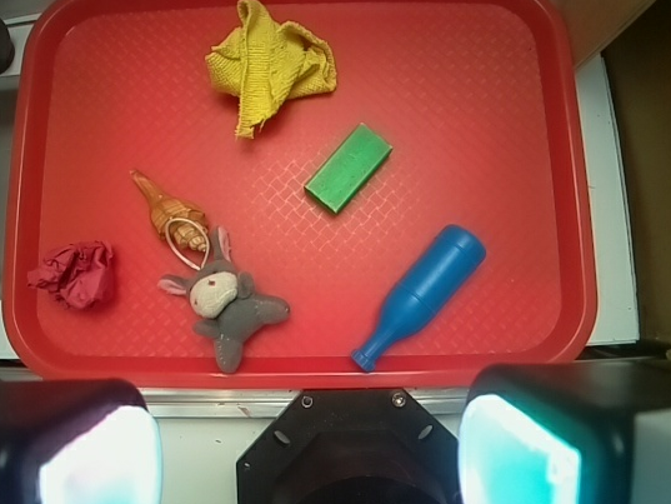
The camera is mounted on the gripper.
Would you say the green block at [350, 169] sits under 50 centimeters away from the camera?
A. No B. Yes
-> B
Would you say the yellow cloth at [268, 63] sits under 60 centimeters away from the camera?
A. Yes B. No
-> A
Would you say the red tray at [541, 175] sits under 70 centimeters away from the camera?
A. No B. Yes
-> B
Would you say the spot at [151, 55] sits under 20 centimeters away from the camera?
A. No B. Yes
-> A
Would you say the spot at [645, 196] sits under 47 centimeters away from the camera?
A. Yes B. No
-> A
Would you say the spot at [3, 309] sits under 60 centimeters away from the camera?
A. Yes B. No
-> A
